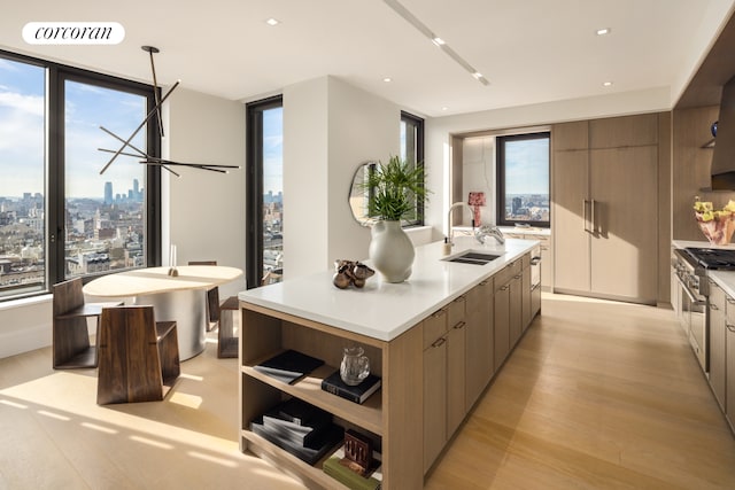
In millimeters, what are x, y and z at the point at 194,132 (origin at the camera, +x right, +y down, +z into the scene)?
(-2067, -1346, 4703)

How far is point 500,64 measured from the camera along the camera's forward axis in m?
3.92

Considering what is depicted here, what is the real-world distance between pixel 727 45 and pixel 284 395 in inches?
145

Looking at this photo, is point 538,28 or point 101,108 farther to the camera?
point 101,108

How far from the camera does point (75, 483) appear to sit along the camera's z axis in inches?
71.1

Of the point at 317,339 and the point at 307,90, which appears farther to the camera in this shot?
the point at 307,90

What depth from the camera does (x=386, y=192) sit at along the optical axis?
2080 mm

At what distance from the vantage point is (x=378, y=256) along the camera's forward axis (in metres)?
2.13

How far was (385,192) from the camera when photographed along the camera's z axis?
2082 mm

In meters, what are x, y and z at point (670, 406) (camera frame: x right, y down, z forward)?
(1.92, 1.03, 2.50)

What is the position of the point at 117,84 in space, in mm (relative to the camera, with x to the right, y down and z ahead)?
(-2662, -1713, 4191)

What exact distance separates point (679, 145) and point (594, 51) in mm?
1756

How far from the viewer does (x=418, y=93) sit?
4.93 m

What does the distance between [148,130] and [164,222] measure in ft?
3.44

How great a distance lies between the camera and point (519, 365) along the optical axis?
310 centimetres

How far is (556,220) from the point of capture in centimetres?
542

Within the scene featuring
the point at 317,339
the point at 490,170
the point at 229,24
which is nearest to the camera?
the point at 317,339

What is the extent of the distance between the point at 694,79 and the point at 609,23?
108cm

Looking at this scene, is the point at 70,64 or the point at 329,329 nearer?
the point at 329,329

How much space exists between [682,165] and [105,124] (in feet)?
20.6

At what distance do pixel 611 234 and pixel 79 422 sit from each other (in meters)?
5.69

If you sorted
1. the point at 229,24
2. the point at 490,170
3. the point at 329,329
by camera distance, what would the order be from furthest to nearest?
1. the point at 490,170
2. the point at 229,24
3. the point at 329,329

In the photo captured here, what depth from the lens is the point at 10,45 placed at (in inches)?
130
